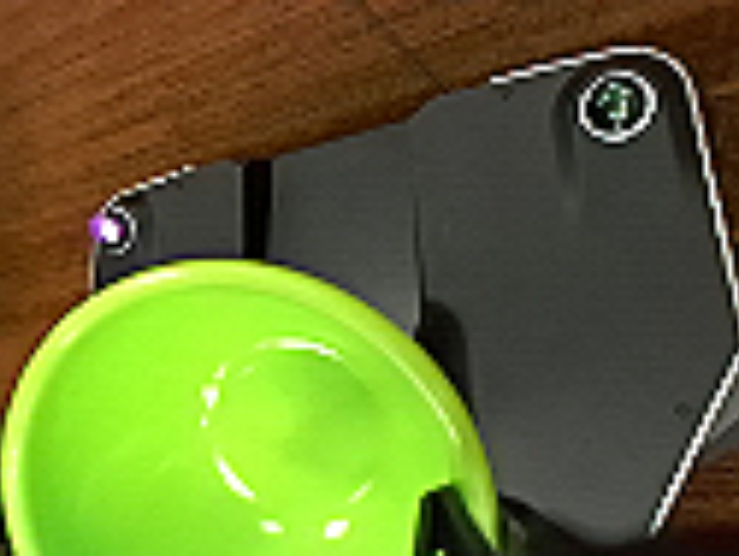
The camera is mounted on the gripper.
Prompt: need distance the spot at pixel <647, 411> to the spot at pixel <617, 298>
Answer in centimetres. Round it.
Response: 8 cm

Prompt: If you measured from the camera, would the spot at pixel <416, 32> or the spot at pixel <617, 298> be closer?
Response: the spot at pixel <617, 298>

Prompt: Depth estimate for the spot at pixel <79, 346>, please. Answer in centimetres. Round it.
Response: 14 cm

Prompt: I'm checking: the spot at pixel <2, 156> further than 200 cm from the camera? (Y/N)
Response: N

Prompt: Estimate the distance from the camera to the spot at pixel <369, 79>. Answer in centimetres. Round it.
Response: 68 cm

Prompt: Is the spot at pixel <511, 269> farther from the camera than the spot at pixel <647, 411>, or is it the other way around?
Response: the spot at pixel <511, 269>

